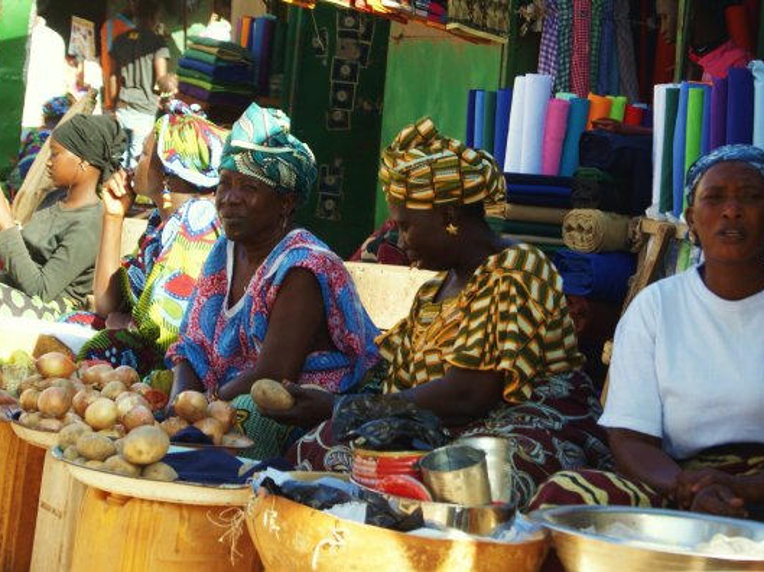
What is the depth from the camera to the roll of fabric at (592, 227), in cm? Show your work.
Edge pixels: (561, 230), (632, 230)
Physical span across the view ~ 25.3 cm
Span in pixels = 632 - 561 = 71 px
Focal length ~ 1410 px
Depth = focal length * physical span / span in pixels = 1410 * 25.3 / 71 = 502.4 cm
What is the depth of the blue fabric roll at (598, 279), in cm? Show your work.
Edge pixels: (552, 259), (635, 265)
Physical span across the view ~ 30.2 cm
Span in pixels = sqrt((635 - 552)**2 + (265 - 259)**2) = 83 px
Depth = focal length * physical span / span in pixels = 1410 * 30.2 / 83 = 513.0 cm
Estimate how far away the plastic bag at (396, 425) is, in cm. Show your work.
Edge pixels: (330, 423), (440, 423)
Physical span across the view ~ 25.7 cm
Span in pixels = 440 - 330 = 110 px
Depth = focal length * physical span / span in pixels = 1410 * 25.7 / 110 = 329.4 cm
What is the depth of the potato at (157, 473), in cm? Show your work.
Edge pixels: (142, 470), (177, 474)
Physical span across the view ~ 8.9 cm
Span in pixels = sqrt((177 - 142)**2 + (474 - 470)**2) = 35 px
Depth = focal length * physical span / span in pixels = 1410 * 8.9 / 35 = 358.5 cm
